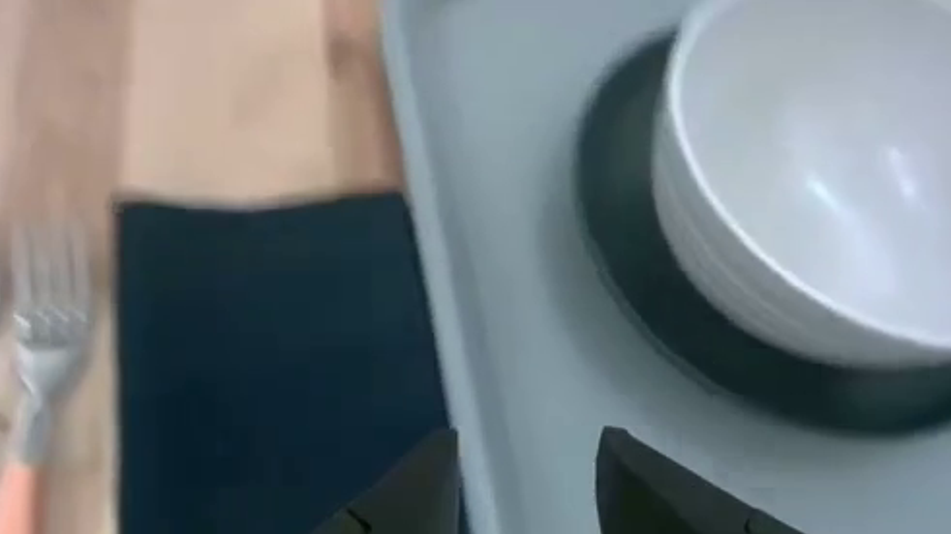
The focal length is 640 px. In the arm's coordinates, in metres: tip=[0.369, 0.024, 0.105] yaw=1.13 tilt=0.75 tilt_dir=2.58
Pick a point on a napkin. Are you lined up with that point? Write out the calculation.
Napkin: pixel (252, 378)
Going straight down, the gripper lands at: (466, 521)
Error right in the image: about -0.076 m
Error up in the image: about 0.048 m
Image right, in the arm's axes = (cos(yaw), sin(yaw)) = (cos(1.13), sin(1.13)) = (0.427, 0.904)
Image up, in the arm's axes = (-sin(yaw), cos(yaw)) = (-0.904, 0.427)
Move = error right * image right + error up * image up = -0.076 * (0.427, 0.904) + 0.048 * (-0.904, 0.427) = (-0.076, -0.048) m
Goal = tip + move = (0.369, 0.024) + (-0.076, -0.048) = (0.293, -0.024) m
Length of the move = sqrt((-0.076)^2 + (-0.048)^2) = 0.090 m
Lined up (within 0.02 m)? 0.090 >= 0.02, so no
